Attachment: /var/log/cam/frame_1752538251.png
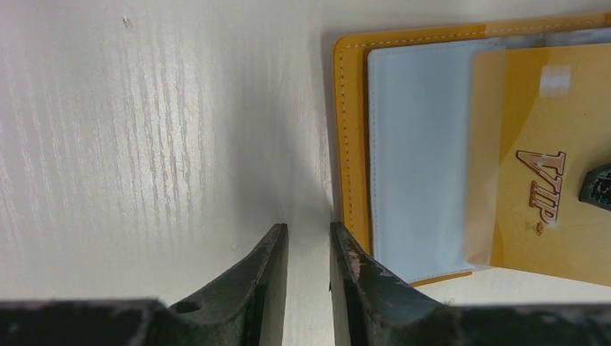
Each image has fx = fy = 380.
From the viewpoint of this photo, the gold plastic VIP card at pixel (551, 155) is 5 inches away.
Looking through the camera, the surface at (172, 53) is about 5 inches away.
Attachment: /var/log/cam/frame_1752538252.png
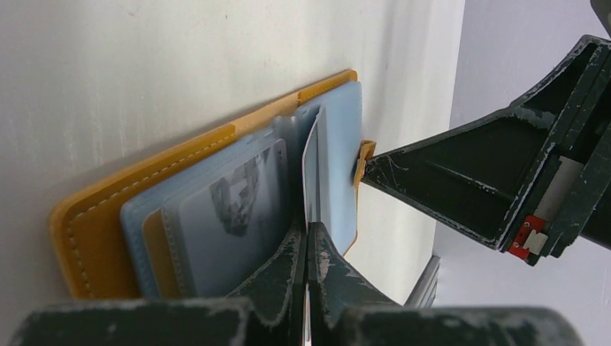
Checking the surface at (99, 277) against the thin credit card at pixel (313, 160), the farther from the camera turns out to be the thin credit card at pixel (313, 160).
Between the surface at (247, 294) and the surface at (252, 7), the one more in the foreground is the surface at (247, 294).
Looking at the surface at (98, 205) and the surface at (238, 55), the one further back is the surface at (238, 55).
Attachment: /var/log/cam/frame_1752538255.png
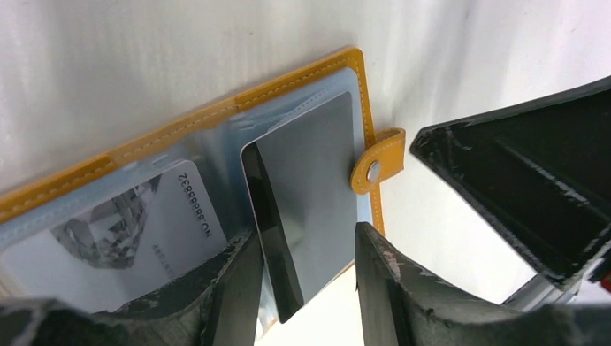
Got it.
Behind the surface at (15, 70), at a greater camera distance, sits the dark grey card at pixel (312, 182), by 2 inches.
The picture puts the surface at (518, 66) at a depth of 9 inches.
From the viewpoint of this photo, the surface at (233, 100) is 5 inches away.
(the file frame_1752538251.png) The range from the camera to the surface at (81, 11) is 5 inches.
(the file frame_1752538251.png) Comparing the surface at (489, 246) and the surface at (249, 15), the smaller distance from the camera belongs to the surface at (249, 15).
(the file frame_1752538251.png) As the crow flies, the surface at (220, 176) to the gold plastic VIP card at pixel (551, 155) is 5 inches.
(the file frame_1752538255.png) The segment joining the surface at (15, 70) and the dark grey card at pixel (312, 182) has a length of 4 inches.
